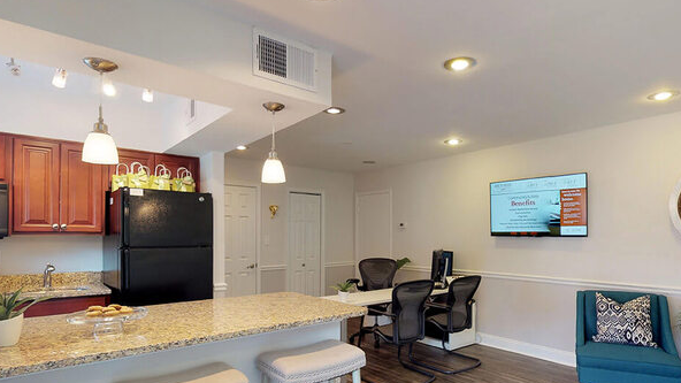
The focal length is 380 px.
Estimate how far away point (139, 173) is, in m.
3.037
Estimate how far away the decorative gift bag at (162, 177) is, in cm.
312.3
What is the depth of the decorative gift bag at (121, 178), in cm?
307.2
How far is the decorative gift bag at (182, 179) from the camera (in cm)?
326.0
